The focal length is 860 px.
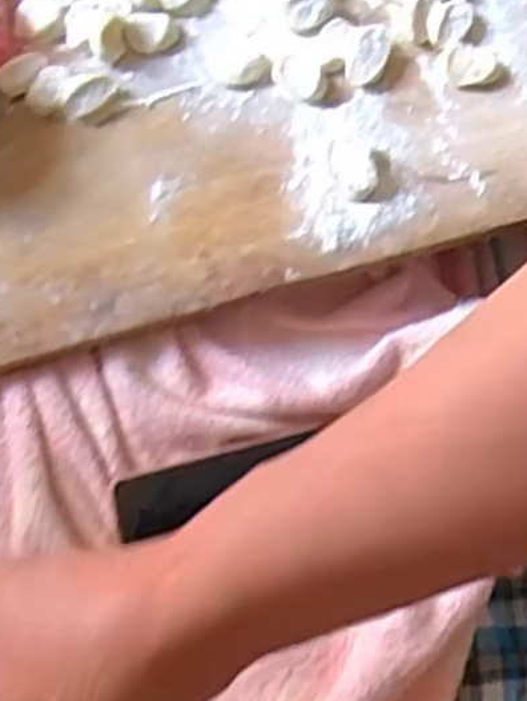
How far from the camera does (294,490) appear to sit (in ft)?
0.866

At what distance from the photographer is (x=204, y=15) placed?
539mm

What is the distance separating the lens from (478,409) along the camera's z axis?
24.5 centimetres

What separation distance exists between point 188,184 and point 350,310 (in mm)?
126

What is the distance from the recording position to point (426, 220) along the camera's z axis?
1.626ft

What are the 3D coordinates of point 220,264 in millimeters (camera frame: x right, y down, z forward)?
(-24, -51, 498)

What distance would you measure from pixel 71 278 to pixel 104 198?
0.053 metres

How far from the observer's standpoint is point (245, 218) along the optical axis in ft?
1.647

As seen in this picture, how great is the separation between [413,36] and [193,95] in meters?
0.144

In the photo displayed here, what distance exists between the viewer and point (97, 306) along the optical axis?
0.495 m

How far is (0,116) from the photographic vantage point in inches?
20.68

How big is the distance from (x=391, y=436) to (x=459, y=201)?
0.277 metres

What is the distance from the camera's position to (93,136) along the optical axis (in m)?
0.523

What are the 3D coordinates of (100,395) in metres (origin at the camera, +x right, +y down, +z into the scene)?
(-0.090, 0.023, 0.502)

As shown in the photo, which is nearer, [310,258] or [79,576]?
[79,576]

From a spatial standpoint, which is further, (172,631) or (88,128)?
(88,128)

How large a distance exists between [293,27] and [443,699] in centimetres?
39.9

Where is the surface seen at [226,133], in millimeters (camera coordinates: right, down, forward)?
(-22, -134, 518)

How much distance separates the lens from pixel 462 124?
51.1cm

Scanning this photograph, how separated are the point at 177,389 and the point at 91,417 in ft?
0.162
